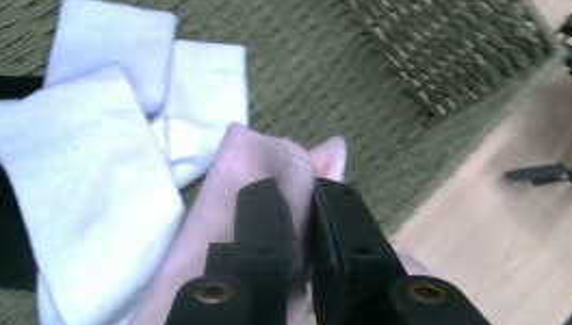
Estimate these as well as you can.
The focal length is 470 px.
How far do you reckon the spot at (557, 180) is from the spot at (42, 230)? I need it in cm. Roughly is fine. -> 35 centimeters.
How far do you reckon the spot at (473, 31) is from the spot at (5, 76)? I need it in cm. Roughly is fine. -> 28 centimeters.
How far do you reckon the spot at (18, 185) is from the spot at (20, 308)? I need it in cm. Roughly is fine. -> 7 centimeters.
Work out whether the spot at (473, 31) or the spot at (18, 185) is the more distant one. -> The spot at (473, 31).
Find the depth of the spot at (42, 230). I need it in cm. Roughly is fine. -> 23 centimeters.
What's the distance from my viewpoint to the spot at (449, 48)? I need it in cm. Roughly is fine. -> 32 centimeters.
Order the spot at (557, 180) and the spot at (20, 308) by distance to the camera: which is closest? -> The spot at (20, 308).
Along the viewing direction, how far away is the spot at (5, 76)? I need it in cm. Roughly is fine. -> 26 centimeters.
